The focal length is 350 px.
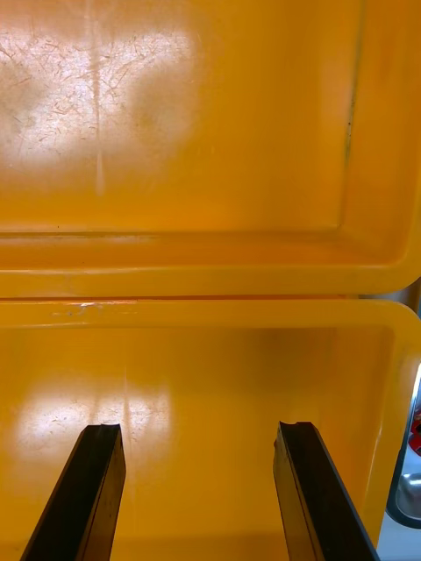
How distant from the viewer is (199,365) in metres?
0.249

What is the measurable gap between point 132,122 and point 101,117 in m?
0.018

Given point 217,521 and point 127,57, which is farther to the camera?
point 217,521

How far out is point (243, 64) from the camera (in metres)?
0.196

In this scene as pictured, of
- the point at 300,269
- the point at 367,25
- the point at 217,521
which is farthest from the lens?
the point at 217,521

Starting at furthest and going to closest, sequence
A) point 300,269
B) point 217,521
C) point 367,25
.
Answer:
point 217,521 > point 367,25 > point 300,269

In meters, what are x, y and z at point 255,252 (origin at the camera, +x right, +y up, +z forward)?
(0.029, 0.010, 0.185)

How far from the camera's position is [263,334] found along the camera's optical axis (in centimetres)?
24.5

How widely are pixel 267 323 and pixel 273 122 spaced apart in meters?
0.121

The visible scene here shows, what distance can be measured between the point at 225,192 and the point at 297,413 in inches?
6.93

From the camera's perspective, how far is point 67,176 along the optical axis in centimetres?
20.8

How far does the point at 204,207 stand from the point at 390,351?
5.27 inches

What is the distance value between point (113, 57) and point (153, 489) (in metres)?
0.310

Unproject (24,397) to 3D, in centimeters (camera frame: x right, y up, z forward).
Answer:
(-12.9, -9.1, 24.8)

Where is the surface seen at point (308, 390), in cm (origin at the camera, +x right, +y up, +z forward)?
(8.0, -8.9, 25.9)

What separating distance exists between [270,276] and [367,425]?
0.118m

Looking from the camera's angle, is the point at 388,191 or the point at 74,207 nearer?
the point at 388,191

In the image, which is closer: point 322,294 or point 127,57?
point 322,294

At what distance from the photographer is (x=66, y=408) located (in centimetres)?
25.3

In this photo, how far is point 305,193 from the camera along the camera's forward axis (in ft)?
0.716

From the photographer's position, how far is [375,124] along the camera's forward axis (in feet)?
0.612

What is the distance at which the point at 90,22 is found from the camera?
187 millimetres

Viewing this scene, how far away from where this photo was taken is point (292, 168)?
21.4cm
